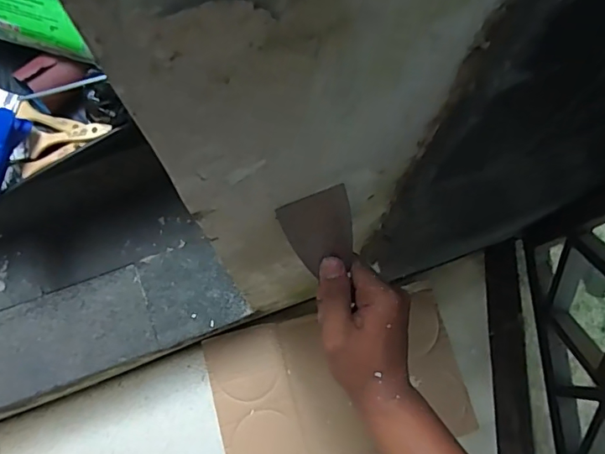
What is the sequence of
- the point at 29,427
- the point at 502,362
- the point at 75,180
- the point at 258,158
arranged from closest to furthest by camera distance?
the point at 258,158
the point at 75,180
the point at 29,427
the point at 502,362

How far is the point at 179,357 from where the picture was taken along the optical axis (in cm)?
98.4

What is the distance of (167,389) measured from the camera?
3.182ft

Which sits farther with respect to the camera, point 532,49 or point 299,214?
point 299,214

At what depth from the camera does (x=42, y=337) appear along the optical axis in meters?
0.809

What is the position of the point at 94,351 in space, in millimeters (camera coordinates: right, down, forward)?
(-345, 205, 811)

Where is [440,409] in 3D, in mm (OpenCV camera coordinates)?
(260, 345, 959)

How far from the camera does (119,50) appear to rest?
0.138 metres

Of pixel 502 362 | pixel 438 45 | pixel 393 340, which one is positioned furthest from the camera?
pixel 502 362

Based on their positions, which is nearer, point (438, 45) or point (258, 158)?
point (438, 45)

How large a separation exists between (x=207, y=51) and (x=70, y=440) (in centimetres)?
100.1

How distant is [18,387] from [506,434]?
93.4cm

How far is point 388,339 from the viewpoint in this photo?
1.280ft

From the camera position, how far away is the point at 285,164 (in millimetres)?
268

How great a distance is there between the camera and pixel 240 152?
0.233 m

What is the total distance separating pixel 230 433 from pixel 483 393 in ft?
1.605

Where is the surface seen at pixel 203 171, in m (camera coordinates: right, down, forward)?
(-0.048, -0.027, 0.237)

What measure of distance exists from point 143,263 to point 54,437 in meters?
0.406

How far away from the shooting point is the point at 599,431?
0.860 m

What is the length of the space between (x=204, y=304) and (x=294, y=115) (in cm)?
66.2

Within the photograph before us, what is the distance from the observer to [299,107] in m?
0.213

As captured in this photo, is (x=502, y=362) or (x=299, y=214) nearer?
(x=299, y=214)

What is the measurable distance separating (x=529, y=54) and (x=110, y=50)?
0.163 meters
